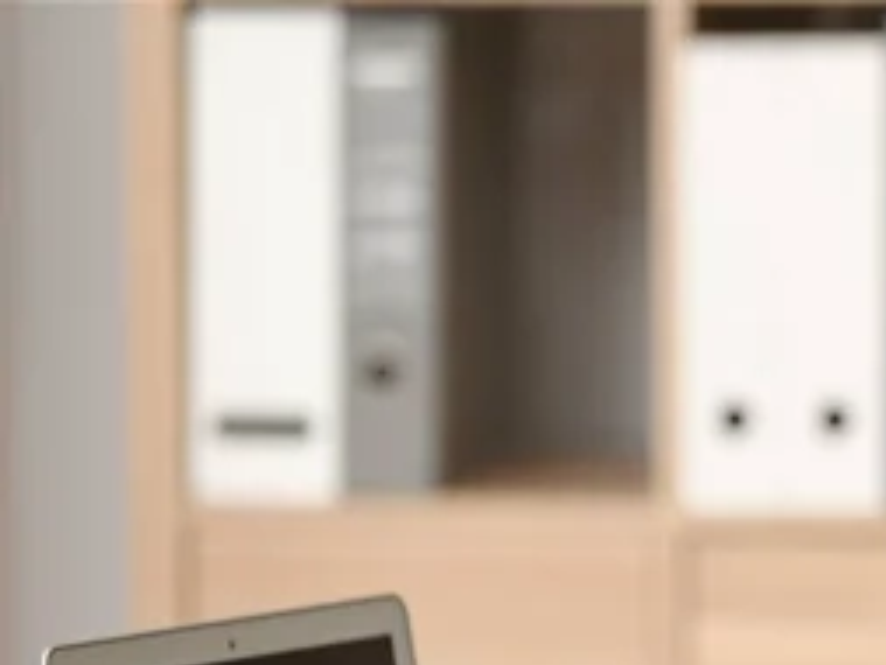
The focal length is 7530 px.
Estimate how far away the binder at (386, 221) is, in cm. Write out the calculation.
Edges: (395, 15), (392, 492)
Actual span ~ 31.9 cm
Span in the image = sqrt((395 - 392)**2 + (492 - 15)**2) = 477 px
Depth = focal length * actual span / span in the image = 7530 * 31.9 / 477 = 503.6 cm
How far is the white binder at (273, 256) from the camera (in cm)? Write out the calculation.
Edges: (266, 9), (263, 503)
Actual span ~ 33.1 cm
Span in the image = sqrt((266 - 263)**2 + (503 - 9)**2) = 494 px
Depth = focal length * actual span / span in the image = 7530 * 33.1 / 494 = 504.5 cm
